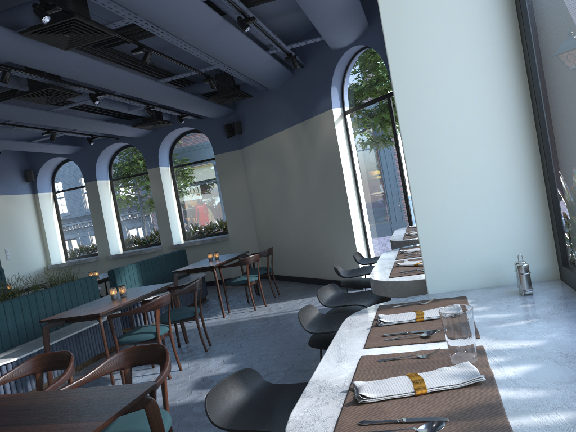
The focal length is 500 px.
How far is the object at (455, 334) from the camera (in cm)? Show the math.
Endpoints: (455, 304), (461, 362)
Actual span ≈ 14.2 cm
Span in pixels = √((461 − 455)² + (362 − 304)²) = 58 px
Distance from the camera = focal length × actual span ÷ span in pixels = 500 × 14.2 ÷ 58 = 122.4 cm
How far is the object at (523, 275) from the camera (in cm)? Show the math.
Endpoints: (519, 254), (526, 294)
Actual span ≈ 14.0 cm
Span in pixels = √((526 − 519)² + (294 − 254)²) = 41 px
Distance from the camera = focal length × actual span ÷ span in pixels = 500 × 14.0 ÷ 41 = 170.7 cm
